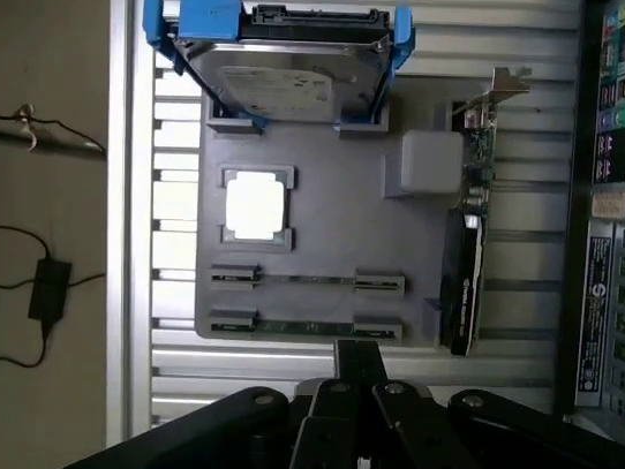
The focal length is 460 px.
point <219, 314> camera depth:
35 centimeters
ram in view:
true
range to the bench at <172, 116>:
36 centimeters
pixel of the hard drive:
<288, 82>
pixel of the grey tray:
<332, 232>
